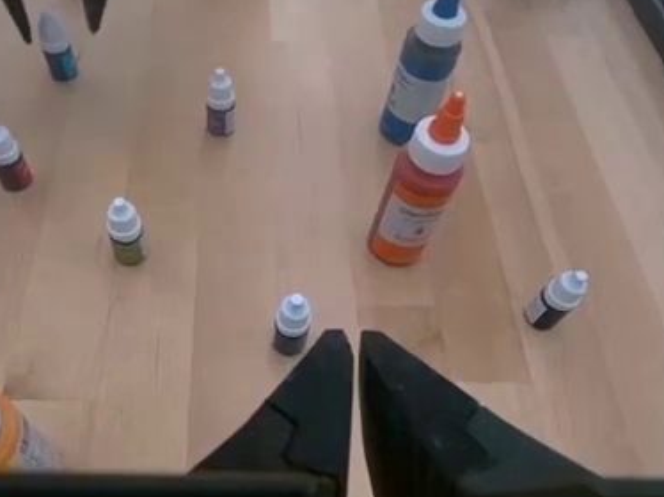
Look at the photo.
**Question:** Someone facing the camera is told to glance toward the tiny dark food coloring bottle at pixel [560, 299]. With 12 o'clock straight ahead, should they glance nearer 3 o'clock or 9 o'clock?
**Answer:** 9 o'clock

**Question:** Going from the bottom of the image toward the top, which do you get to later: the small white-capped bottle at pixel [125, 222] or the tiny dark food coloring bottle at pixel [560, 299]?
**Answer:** the small white-capped bottle

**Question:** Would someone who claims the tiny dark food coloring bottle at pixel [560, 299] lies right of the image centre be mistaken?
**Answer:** no

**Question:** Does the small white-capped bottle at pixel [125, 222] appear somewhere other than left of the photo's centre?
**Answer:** no

